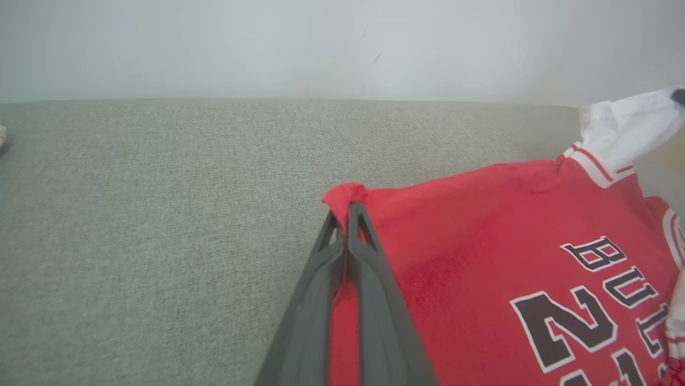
Tell me if point (x=195, y=274) is beyond 13 inches from the camera. (yes/no)
No.
So which is further, point (x=253, y=246) or point (x=156, y=149)?
Farther: point (x=156, y=149)
Estimate the distance from the camera to point (x=206, y=36).
Approximately 13.6 inches.
how far away is point (x=186, y=205) from the camera in this shot
About 6.8 inches from the camera.
Who is nearer to the camera, point (x=251, y=62) or point (x=552, y=281)?
Point (x=552, y=281) is closer to the camera.
Based on this photo, what's the distance between point (x=552, y=281) and point (x=206, y=36)?
Close to 19.0 inches.
Work out how far point (x=156, y=149) is from point (x=253, y=246).
I'd say 4.9 inches.
